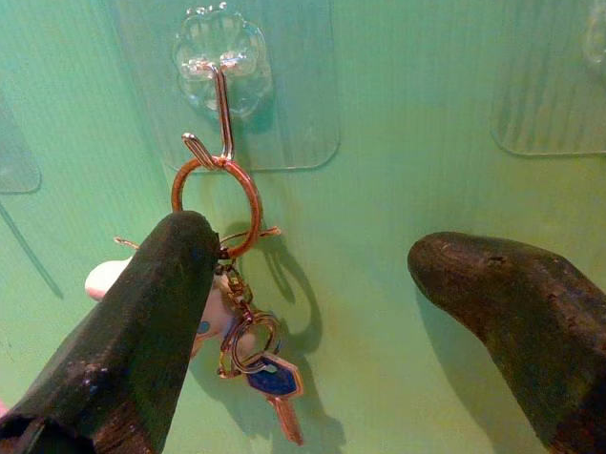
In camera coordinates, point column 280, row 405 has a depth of 13.3 cm.
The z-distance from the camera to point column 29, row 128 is 12.3 cm.
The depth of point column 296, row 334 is 13.8 cm.
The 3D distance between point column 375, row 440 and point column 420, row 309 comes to 7.0 cm.
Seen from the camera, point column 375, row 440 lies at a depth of 15.7 cm.
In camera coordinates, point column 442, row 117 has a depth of 9.5 cm.
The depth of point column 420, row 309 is 12.2 cm.
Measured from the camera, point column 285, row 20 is 9.0 cm away.
